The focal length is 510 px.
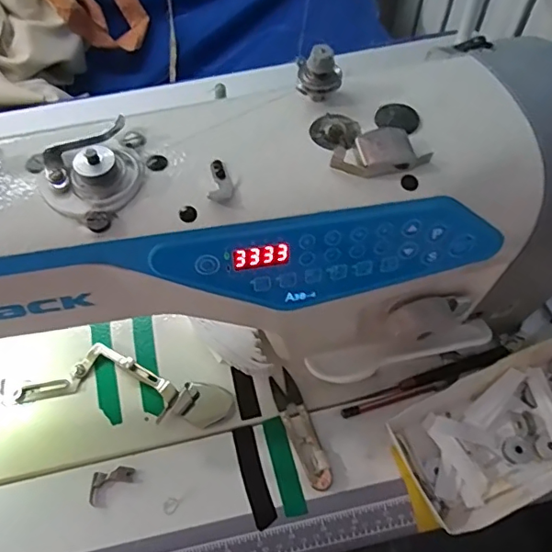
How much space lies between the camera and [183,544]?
1.224 feet

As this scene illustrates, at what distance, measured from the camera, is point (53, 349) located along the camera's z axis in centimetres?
44.1

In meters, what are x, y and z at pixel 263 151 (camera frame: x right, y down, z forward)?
(-0.007, -0.066, 0.281)

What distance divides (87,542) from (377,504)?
22.4cm

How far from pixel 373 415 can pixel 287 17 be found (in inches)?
25.24

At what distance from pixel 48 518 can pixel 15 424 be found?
86mm

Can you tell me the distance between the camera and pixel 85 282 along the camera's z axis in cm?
27.2

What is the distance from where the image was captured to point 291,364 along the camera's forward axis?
0.453 metres

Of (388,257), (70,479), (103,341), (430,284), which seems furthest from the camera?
(103,341)

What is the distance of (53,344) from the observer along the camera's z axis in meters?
0.443

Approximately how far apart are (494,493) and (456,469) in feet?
0.100

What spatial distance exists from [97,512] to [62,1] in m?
0.640

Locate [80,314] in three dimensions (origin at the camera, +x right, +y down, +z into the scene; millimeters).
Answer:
(-114, 23, 293)

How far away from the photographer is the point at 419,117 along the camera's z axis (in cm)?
29.5

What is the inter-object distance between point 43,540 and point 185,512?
0.355 feet

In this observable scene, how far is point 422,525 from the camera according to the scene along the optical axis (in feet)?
1.337

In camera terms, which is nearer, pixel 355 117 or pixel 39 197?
pixel 39 197

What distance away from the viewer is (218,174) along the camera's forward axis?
269mm

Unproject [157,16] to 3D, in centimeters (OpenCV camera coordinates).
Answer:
(-17.6, -38.1, 78.1)

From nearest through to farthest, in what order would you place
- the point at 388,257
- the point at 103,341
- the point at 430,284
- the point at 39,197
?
1. the point at 39,197
2. the point at 388,257
3. the point at 430,284
4. the point at 103,341

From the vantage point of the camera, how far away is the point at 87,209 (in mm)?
256

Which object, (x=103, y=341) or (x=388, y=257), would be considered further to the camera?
(x=103, y=341)

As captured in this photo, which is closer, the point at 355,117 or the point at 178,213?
the point at 178,213
